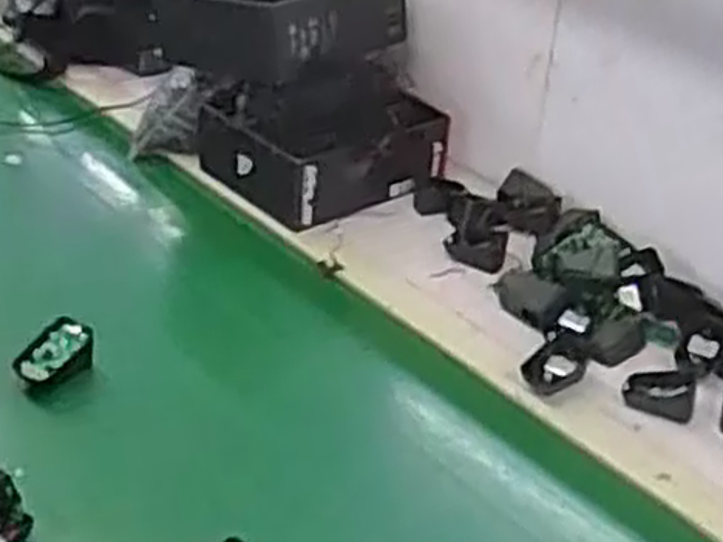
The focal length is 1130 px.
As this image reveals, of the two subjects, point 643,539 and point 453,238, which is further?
point 453,238

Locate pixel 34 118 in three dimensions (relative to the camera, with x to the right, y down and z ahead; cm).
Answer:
(-42.1, -19.8, 151.6)

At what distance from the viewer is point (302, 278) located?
1.27 metres

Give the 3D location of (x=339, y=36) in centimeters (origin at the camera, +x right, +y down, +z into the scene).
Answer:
(-2.6, -27.8, 134.5)

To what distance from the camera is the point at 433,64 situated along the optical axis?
1.45m

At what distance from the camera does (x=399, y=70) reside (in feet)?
4.75

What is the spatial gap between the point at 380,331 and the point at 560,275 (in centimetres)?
20.0

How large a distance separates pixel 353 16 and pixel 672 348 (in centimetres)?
55.5

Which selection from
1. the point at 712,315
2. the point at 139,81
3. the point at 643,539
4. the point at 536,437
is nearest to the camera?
the point at 643,539

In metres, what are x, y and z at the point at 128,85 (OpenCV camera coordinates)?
(-0.315, -0.254, 1.585)

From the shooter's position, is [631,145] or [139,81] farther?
[139,81]

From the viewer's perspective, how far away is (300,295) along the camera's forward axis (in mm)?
1261

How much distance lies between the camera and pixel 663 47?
117.9cm

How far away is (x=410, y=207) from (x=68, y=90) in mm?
555

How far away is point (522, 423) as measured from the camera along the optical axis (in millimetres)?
1039

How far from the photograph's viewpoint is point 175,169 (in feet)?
4.70

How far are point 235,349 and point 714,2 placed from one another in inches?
25.15

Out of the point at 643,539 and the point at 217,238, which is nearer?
the point at 643,539

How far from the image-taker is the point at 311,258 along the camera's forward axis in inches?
49.38

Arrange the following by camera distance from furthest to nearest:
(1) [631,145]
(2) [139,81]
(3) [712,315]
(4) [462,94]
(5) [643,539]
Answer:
1. (2) [139,81]
2. (4) [462,94]
3. (1) [631,145]
4. (3) [712,315]
5. (5) [643,539]

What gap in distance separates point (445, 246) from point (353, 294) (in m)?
0.13

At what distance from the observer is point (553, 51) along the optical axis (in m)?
1.29

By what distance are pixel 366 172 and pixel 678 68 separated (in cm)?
38.1
